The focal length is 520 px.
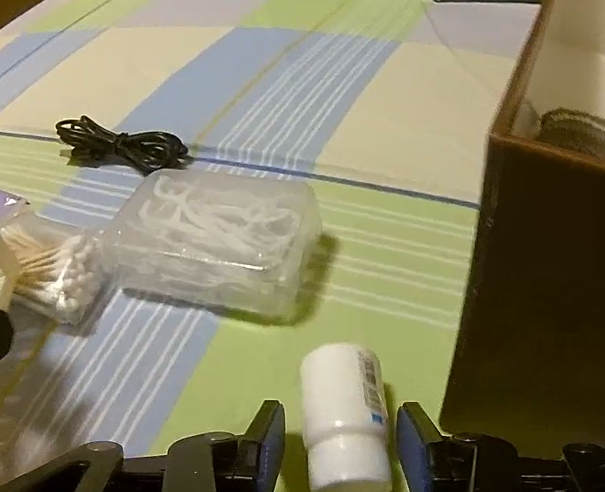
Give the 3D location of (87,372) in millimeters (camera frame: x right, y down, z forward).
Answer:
(-88, 50, 197)

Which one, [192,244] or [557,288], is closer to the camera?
[557,288]

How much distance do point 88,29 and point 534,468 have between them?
0.542 metres

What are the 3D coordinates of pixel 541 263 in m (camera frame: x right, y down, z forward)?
(0.047, 0.003, 0.096)

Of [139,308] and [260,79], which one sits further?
[260,79]

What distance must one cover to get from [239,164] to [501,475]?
0.232 metres

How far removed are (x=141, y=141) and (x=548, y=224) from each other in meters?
0.250

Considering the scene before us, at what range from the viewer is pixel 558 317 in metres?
0.103

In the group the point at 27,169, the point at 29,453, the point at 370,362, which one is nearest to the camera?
the point at 370,362

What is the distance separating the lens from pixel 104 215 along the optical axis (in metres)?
0.269

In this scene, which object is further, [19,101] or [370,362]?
[19,101]

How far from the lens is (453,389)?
0.471ft

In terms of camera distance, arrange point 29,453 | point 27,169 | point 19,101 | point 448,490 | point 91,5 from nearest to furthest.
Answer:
point 448,490 → point 29,453 → point 27,169 → point 19,101 → point 91,5

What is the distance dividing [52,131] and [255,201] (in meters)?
0.207

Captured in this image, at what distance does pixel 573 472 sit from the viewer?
74mm

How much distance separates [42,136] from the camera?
0.340 metres

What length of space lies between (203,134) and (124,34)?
221 millimetres

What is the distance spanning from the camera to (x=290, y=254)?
0.206 meters

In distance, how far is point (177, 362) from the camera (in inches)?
7.79

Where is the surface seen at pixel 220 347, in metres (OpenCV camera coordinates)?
(-0.032, 0.039, 0.201)

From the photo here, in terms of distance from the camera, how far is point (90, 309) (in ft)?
0.725

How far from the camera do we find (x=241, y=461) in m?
0.094

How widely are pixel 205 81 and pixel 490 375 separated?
0.974ft
